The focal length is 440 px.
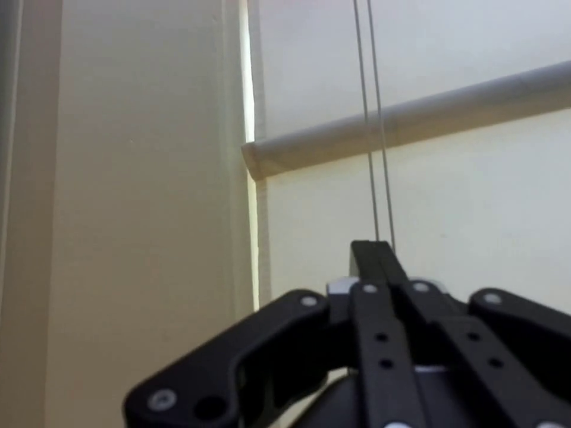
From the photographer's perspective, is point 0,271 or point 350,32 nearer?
point 350,32

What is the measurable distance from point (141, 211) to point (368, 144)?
159 mm

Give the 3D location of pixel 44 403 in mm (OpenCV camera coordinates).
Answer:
(-174, 137, 318)

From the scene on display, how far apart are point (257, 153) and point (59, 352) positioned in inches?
7.76

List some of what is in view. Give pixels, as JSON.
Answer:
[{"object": "pull cord", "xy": [369, 149]}]

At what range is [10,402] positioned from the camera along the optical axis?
336 millimetres

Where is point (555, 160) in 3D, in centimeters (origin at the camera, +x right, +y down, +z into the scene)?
(12.6, -2.5, 20.1)

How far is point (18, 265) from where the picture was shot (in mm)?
357

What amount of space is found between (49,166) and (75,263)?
91 mm

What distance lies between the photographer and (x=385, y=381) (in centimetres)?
8.2

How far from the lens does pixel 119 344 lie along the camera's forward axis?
287mm

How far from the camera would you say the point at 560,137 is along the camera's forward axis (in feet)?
0.660

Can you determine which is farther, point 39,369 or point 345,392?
point 39,369

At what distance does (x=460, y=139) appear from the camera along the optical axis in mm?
220

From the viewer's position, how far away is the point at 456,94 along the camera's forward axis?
0.217 metres

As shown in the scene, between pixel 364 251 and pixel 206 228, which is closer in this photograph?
pixel 364 251

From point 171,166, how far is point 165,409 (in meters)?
0.228

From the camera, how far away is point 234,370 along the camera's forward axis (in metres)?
0.094
